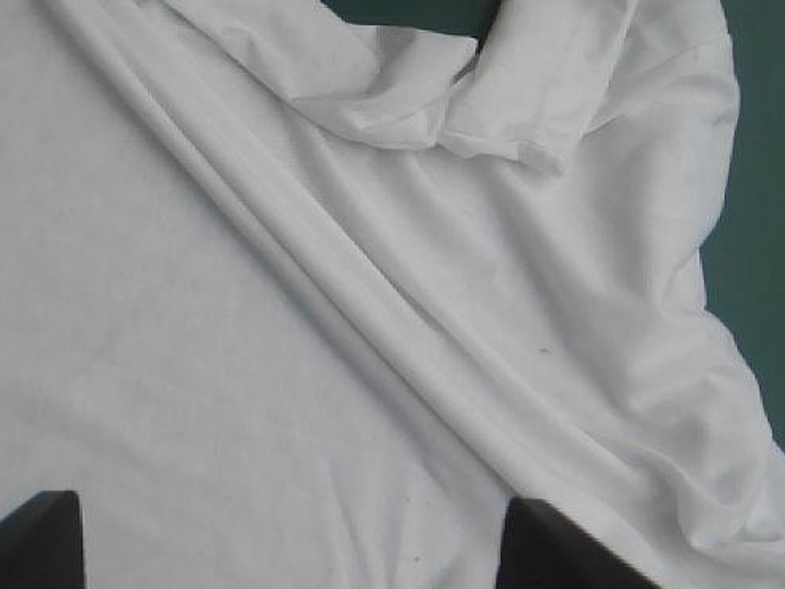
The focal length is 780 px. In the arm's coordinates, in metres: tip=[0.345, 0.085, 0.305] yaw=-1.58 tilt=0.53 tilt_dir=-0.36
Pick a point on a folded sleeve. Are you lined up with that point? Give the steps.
Folded sleeve: pixel (463, 88)
Going straight down, the gripper lands at: (181, 481)
Offset right in the image ≈ 0.124 m
Offset up in the image ≈ 0.188 m
Image right, in the arm's axes = (cos(yaw), sin(yaw)) = (cos(-1.58), sin(-1.58)) = (-0.009, -1.000)
Image up, in the arm's axes = (-sin(yaw), cos(yaw)) = (1.000, -0.009)
Move = offset right * image right + offset up * image up = 0.124 * (-0.009, -1.000) + 0.188 * (1.000, -0.009) = (0.187, -0.126) m
New position = tip + move = (0.345, 0.085) + (0.187, -0.126) = (0.532, -0.041) m
Distance to move = sqrt(0.187^2 + (-0.126)^2) = 0.225 m
Lined up (within 0.02 m)? 0.225 >= 0.02, so no
